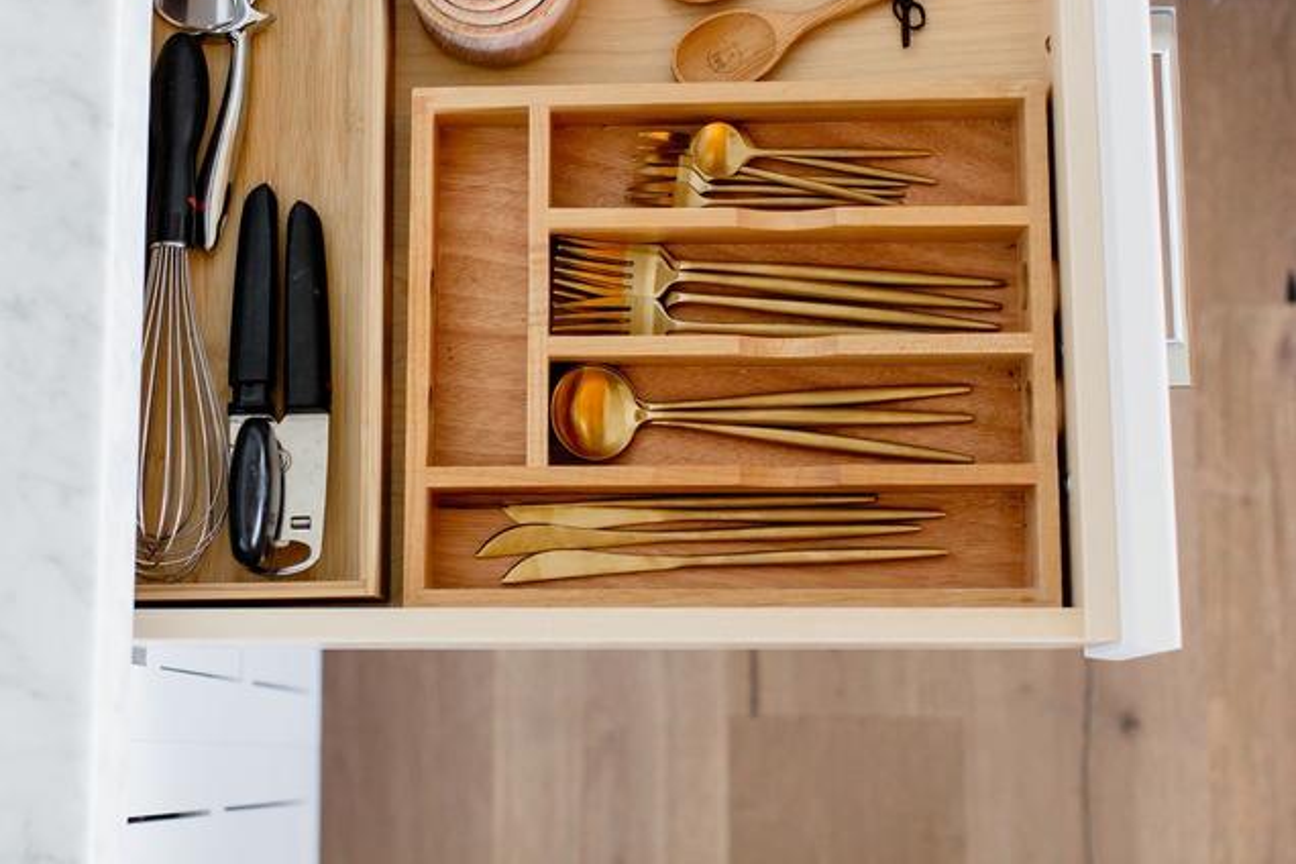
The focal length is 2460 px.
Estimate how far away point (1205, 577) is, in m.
1.677
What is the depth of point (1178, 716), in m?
1.664
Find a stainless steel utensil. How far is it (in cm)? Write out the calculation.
Location: (174, 343)
Endpoints: (174, 37), (174, 579)
Apparent size = 579 - 37 = 542 px
Physical size ~ 27.3 cm
Distance from the camera = focal length * physical size / apparent size = 2460 * 27.3 / 542 = 123.9 cm
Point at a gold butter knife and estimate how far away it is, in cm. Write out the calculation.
Location: (685, 561)
Endpoints: (510, 569), (946, 553)
Apparent size = sqrt((946 - 510)**2 + (569 - 553)**2) = 436 px
Physical size ~ 21.4 cm
Distance from the camera = focal length * physical size / apparent size = 2460 * 21.4 / 436 = 120.7 cm
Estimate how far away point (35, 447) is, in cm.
108.9
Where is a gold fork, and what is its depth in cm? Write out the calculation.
Location: (671, 272)
Endpoints: (557, 263), (997, 304)
Apparent size = sqrt((997 - 557)**2 + (304 - 263)**2) = 442 px
Physical size ~ 22.1 cm
Distance from the camera = focal length * physical size / apparent size = 2460 * 22.1 / 442 = 123.0 cm
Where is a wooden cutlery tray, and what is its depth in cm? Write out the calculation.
Location: (579, 192)
Endpoints: (408, 320), (1056, 363)
Apparent size = sqrt((1056 - 408)**2 + (363 - 320)**2) = 649 px
Physical size ~ 32.4 cm
Distance from the camera = focal length * physical size / apparent size = 2460 * 32.4 / 649 = 122.8 cm
